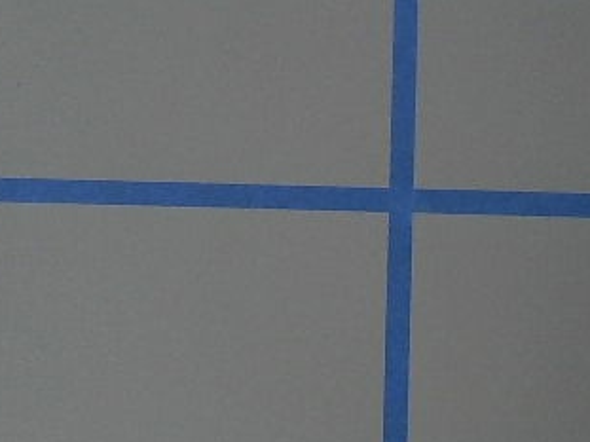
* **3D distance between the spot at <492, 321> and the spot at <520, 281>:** 2 cm
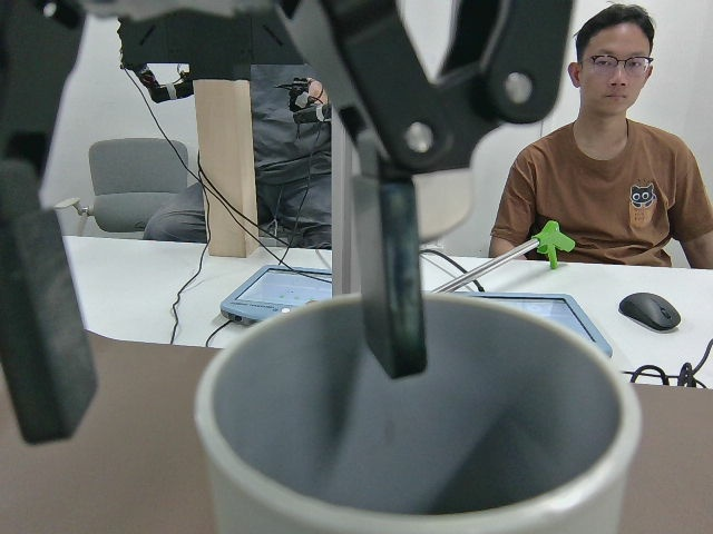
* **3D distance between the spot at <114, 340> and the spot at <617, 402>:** 61 cm
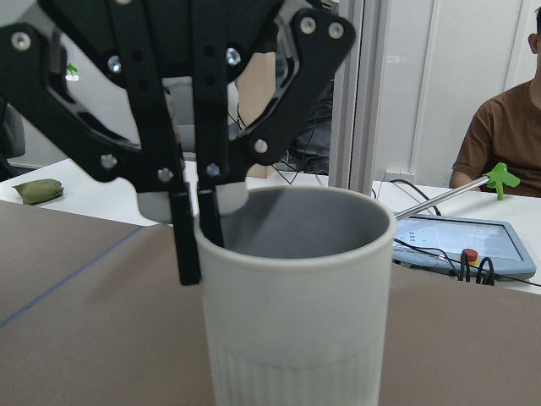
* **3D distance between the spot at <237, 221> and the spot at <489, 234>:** 84 cm
